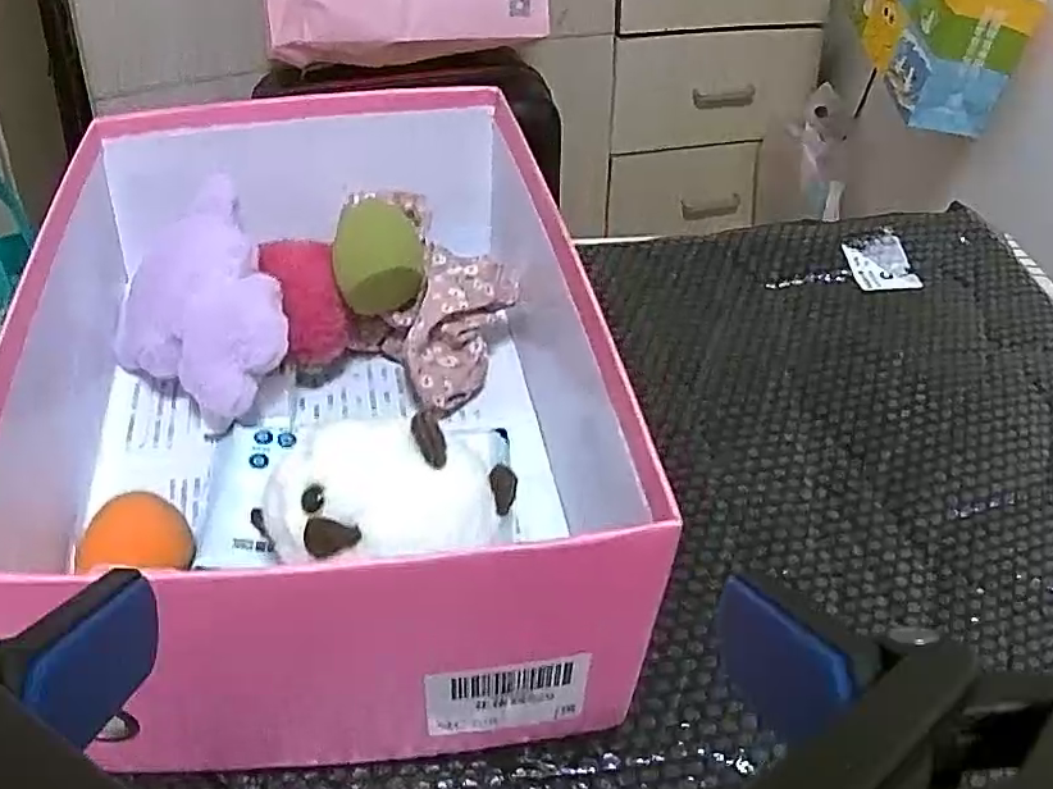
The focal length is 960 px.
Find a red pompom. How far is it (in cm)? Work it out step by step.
Pixel: (309, 311)
Edges: (288, 239), (326, 367)
Span in pixels = √((326 - 288)² + (367 - 239)²) = 134 px
True span ≈ 6.1 cm
Distance from the camera = focal length × true span / span in pixels = 960 × 6.1 / 134 = 43.7 cm
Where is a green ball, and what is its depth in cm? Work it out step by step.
Pixel: (375, 260)
Edges: (374, 198), (383, 314)
Span in pixels = √((383 - 374)² + (314 - 198)²) = 116 px
True span ≈ 5.3 cm
Distance from the camera = focal length × true span / span in pixels = 960 × 5.3 / 116 = 43.9 cm
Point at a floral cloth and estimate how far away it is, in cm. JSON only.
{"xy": [456, 324], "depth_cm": 41.7}
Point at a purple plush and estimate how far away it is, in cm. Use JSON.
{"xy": [206, 318], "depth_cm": 39.4}
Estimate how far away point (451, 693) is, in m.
0.27
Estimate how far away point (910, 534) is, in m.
0.37
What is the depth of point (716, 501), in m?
0.39
